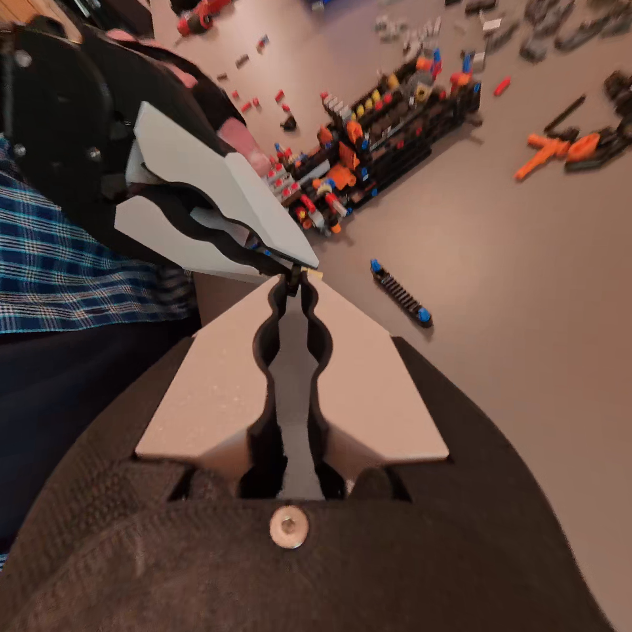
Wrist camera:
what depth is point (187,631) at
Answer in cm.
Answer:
4.0 cm.
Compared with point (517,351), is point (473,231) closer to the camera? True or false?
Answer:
False.
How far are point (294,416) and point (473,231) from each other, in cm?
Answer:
16.3 cm.
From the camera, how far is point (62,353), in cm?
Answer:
19.5 cm.
